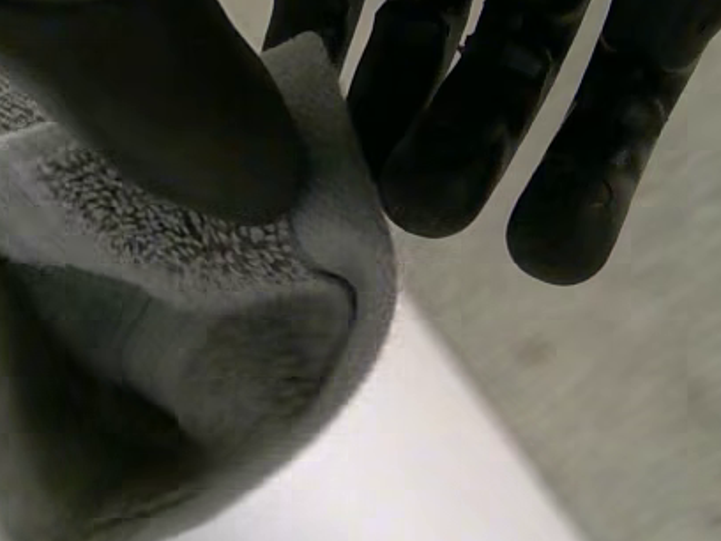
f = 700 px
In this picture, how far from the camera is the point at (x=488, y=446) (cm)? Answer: Around 62.4 centimeters.
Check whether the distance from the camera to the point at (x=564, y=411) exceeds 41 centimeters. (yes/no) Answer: Yes.
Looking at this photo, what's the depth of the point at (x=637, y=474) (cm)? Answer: Around 60.3 centimeters.
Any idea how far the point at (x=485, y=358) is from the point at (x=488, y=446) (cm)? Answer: Around 9.3 centimeters.
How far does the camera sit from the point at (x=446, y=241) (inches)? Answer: Around 28.2 inches.
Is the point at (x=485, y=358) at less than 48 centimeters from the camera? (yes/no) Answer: No.
